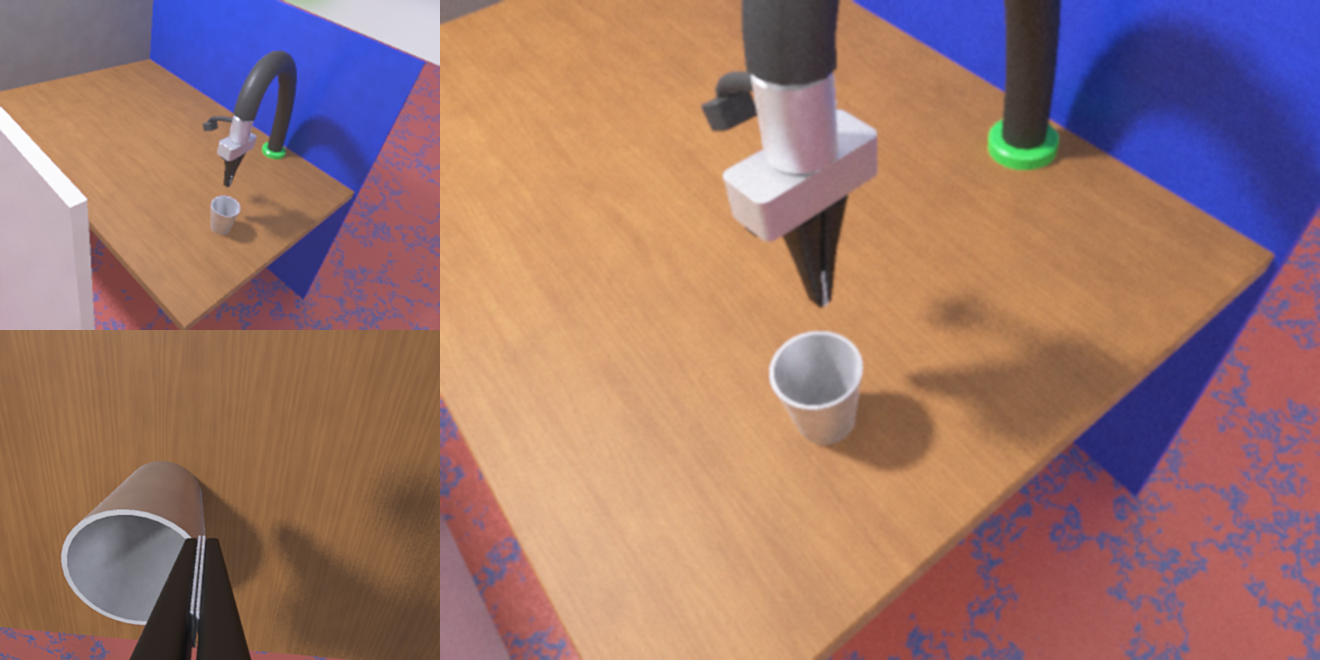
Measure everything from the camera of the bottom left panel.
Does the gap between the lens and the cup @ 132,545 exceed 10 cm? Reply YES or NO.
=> YES
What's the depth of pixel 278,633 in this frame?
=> approximately 34.8 cm
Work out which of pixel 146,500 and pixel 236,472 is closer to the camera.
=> pixel 146,500
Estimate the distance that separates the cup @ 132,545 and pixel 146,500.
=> approximately 7.8 cm
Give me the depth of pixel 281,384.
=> approximately 23.7 cm
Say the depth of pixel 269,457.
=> approximately 26.2 cm
